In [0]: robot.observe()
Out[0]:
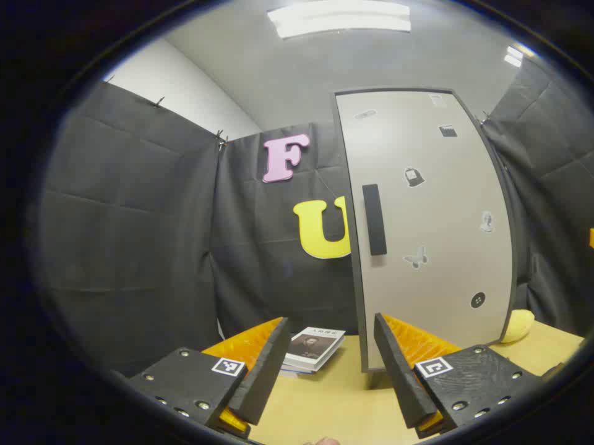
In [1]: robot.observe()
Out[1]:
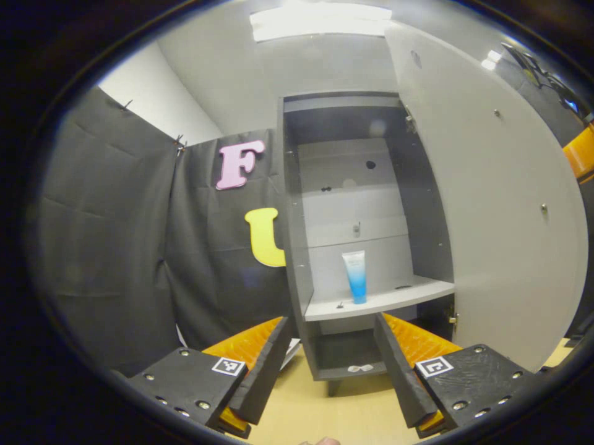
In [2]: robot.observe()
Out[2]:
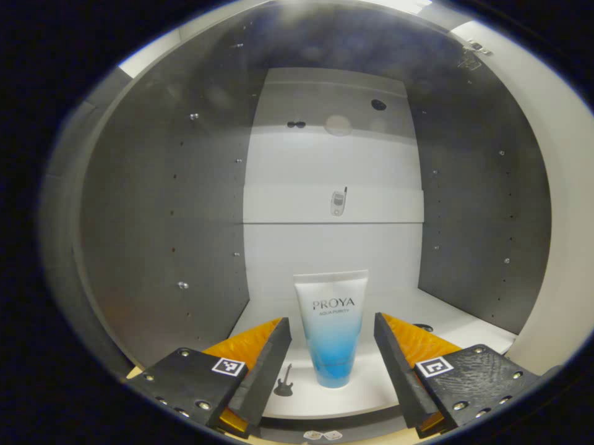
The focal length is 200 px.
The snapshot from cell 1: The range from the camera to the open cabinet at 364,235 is 0.698 metres.
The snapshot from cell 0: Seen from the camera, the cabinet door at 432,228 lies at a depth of 0.334 metres.
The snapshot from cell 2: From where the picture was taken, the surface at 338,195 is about 0.377 metres away.
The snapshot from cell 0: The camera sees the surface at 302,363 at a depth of 0.486 metres.
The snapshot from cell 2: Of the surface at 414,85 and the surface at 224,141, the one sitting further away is the surface at 414,85.
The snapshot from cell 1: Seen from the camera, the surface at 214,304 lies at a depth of 0.965 metres.
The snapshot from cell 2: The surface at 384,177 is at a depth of 0.380 metres.
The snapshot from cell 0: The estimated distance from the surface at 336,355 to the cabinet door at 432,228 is 0.711 metres.
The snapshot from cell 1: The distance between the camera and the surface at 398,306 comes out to 0.368 metres.
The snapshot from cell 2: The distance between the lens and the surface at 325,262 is 0.373 metres.
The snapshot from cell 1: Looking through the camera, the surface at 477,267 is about 0.265 metres away.
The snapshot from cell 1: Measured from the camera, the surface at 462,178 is 0.300 metres away.
